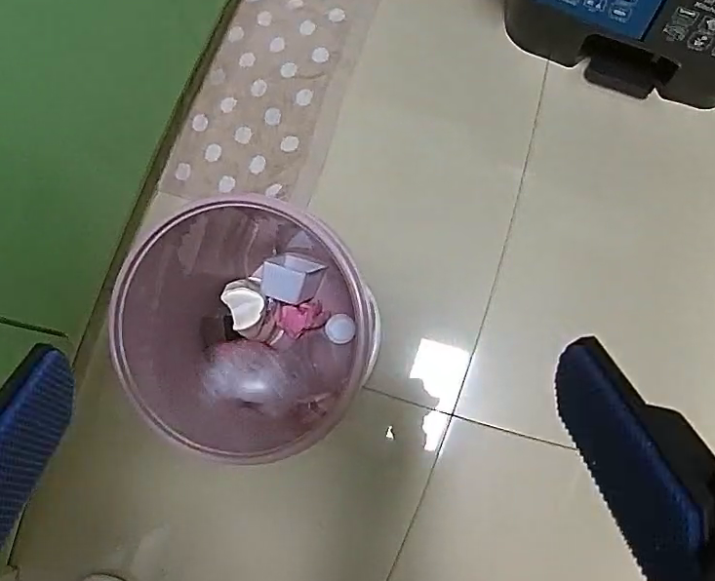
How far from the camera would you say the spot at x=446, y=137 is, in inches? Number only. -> 30
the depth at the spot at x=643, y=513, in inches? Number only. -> 3
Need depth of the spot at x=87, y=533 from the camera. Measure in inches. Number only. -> 28
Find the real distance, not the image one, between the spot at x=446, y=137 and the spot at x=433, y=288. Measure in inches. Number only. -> 8
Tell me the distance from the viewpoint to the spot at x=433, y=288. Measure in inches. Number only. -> 29
